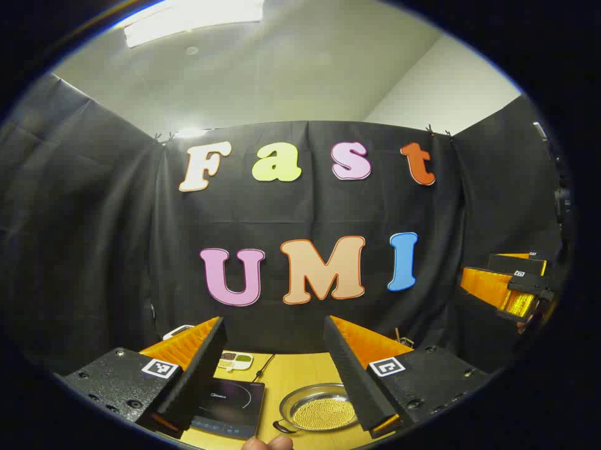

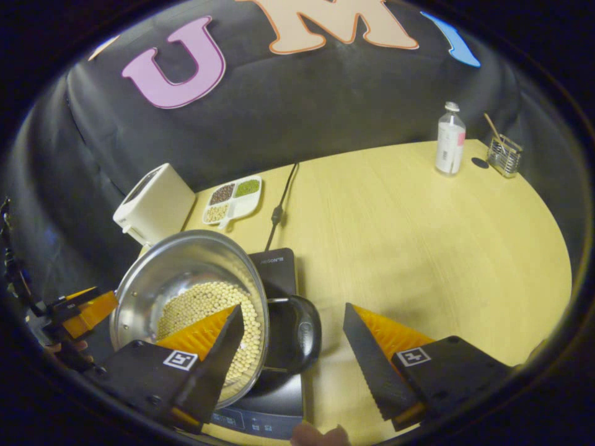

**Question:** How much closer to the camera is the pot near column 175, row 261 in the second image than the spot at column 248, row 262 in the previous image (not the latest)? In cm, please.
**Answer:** 52.4

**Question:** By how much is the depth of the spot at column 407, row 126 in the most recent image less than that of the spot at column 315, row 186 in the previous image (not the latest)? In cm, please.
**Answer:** 42.3

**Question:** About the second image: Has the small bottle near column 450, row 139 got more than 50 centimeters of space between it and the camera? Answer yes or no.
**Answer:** No.

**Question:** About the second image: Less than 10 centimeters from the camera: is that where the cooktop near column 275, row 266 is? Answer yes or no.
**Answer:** No.

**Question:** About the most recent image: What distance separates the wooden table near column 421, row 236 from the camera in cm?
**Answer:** 27.4

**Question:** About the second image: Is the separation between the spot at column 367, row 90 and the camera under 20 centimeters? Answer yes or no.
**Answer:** No.

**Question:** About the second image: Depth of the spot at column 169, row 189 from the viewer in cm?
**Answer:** 42.5

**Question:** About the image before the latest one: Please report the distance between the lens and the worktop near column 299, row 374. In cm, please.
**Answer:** 56.7

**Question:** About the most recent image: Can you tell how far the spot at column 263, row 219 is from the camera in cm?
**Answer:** 39.8

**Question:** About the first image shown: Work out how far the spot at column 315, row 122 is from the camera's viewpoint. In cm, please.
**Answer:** 89.4

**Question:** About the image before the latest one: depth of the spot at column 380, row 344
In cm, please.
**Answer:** 9.3

